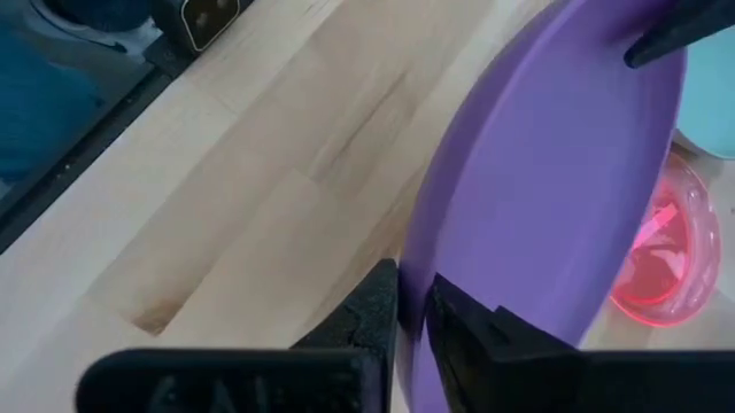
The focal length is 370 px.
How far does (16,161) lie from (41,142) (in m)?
0.016

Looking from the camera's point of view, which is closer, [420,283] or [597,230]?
[420,283]

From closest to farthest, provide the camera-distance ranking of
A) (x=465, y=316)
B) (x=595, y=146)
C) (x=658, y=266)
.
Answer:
(x=465, y=316) < (x=595, y=146) < (x=658, y=266)

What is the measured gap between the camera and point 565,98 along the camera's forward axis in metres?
0.131

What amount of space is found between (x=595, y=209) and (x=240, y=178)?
20.2 cm

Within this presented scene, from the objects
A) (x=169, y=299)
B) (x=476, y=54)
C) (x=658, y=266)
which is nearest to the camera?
(x=169, y=299)

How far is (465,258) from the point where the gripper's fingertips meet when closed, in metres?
0.027

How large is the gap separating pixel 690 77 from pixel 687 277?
197mm

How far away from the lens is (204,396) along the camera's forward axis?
37 millimetres

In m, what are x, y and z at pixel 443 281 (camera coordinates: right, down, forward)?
(0.017, 0.017, 0.089)

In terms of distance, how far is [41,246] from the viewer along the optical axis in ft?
0.669

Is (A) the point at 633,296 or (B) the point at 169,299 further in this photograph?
(A) the point at 633,296

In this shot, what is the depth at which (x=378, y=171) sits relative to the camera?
0.876 feet

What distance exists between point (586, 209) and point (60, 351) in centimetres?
28.1

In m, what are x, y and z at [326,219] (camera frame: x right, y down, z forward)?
(-0.030, 0.008, 0.252)

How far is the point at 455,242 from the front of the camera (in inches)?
4.68

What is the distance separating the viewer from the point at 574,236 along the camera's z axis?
0.577 feet

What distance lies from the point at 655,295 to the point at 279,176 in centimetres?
33.6

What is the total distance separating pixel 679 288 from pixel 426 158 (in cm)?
26.6

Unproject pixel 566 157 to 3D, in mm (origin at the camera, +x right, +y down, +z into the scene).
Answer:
(78, -20, 147)

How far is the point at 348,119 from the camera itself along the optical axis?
0.871ft

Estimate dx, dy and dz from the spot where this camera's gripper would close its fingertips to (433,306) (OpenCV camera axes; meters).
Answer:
(0.004, 0.005, -0.020)

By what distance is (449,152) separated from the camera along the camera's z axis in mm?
86

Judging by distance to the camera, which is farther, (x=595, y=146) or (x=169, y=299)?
(x=169, y=299)

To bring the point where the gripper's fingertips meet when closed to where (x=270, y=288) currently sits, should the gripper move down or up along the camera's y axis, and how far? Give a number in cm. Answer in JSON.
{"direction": "down", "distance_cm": 3.2}

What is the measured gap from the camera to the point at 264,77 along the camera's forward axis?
0.252m

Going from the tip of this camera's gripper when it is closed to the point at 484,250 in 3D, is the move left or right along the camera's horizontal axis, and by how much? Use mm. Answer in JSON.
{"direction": "right", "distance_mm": 30}
